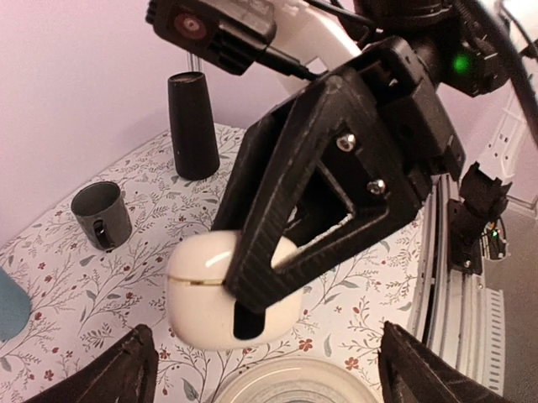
The charging case @ (197, 294), as compared with the grey mug, is found further to the right in the image.
Gripper direction (vertical, image) to get away from the charging case @ (197, 294): down.
Pushing the charging case @ (197, 294) to the grey mug moves it, in depth from the camera, farther
